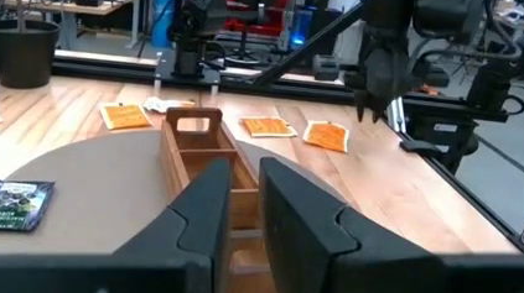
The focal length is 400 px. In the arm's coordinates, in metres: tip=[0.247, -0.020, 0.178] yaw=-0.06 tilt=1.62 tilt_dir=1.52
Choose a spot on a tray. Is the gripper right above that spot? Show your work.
Tray: at (248, 280)
Spot straight below the gripper: below the picture
Gap right in the picture ≈ 0.038 m
Gap up in the picture ≈ 0.147 m
Picture right, in the arm's axes = (cos(yaw), sin(yaw)) = (cos(-0.06), sin(-0.06)) = (0.998, -0.060)
Picture up, in the arm's axes = (-sin(yaw), cos(yaw)) = (0.060, 0.998)
Move = gap right · picture right + gap up · picture up = 0.038 · (0.998, -0.060) + 0.147 · (0.060, 0.998) = (0.047, 0.144) m
New position = tip + move = (0.247, -0.020) + (0.047, 0.144) = (0.294, 0.124) m
Distance to move = √(0.047² + 0.144²) = 0.151 m
Lined up (within 0.02 m)? 0.151 ≥ 0.02, so no
